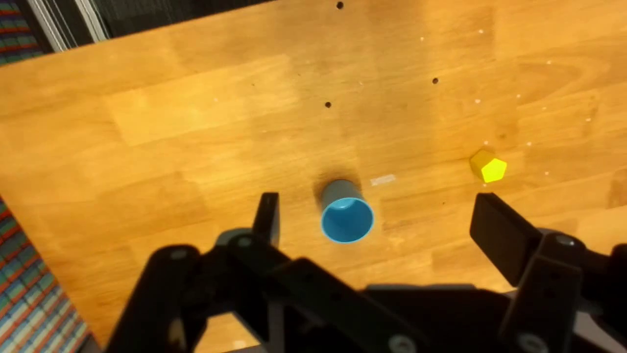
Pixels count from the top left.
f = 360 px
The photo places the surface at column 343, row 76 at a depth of 0.531 metres.
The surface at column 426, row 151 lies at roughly 0.594 metres from the camera.
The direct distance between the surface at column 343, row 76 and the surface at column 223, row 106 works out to 0.183 metres.
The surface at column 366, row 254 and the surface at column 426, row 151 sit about 0.218 metres from each other.
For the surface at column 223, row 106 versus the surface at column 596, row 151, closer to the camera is the surface at column 223, row 106.
